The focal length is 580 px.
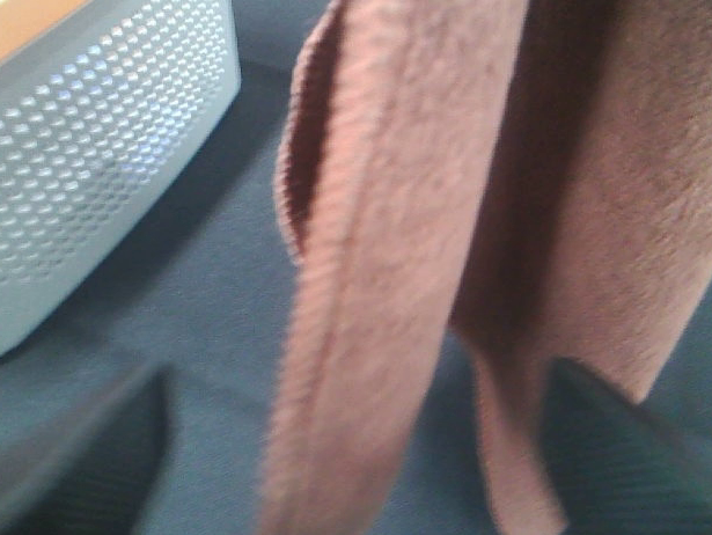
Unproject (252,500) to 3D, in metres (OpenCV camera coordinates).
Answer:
(-0.053, 0.119, 0.302)

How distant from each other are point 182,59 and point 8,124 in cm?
14.9

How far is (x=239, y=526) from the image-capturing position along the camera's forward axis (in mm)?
295

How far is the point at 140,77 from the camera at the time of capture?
362 mm

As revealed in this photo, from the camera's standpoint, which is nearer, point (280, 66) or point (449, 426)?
point (449, 426)

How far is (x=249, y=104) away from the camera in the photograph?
50.1 cm

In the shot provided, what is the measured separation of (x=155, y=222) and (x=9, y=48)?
0.163 m

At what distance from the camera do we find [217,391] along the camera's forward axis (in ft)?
1.105

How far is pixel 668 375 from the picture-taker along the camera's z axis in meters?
0.360

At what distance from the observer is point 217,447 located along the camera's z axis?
318 millimetres

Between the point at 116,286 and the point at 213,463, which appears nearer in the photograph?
the point at 213,463

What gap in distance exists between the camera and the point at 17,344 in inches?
13.73

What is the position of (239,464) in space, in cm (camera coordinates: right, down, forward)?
(-6.2, 10.5, 31.3)

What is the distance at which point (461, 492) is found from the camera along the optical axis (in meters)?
0.310

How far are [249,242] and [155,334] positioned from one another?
0.294ft

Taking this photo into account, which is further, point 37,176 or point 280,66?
point 280,66

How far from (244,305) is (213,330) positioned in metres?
0.026

